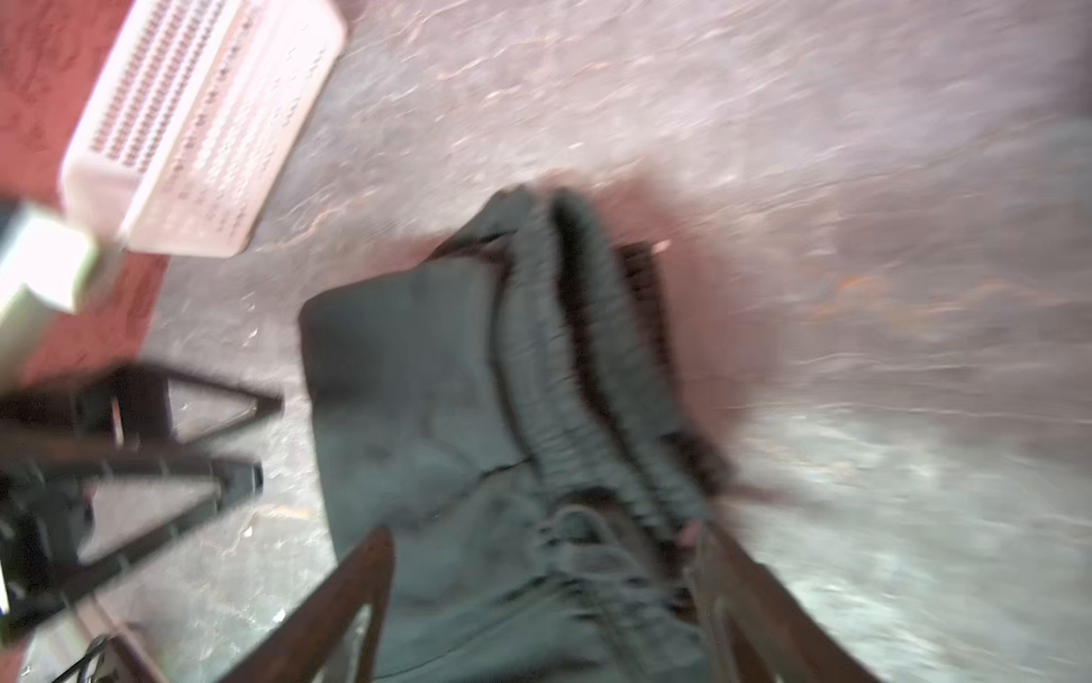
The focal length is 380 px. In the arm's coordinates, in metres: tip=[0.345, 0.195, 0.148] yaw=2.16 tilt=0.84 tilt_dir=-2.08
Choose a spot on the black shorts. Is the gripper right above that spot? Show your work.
Black shorts: pixel (425, 402)
Going straight down, the gripper lands at: (618, 505)
Gap right in the image ≈ -0.104 m
Gap up in the image ≈ 0.044 m
Image right, in the arm's axes = (cos(yaw), sin(yaw)) = (cos(2.16), sin(2.16)) = (-0.556, 0.831)
Image up, in the arm's axes = (-sin(yaw), cos(yaw)) = (-0.831, -0.556)
Move = gap right × image right + gap up × image up = -0.104 × (-0.556, 0.831) + 0.044 × (-0.831, -0.556) = (0.021, -0.111) m
Target = tip + move = (0.345, 0.195) + (0.021, -0.111) = (0.366, 0.084) m
Distance to move = √(0.021² + (-0.111)²) = 0.113 m
Lined up (within 0.02 m)? 0.113 ≥ 0.02, so no
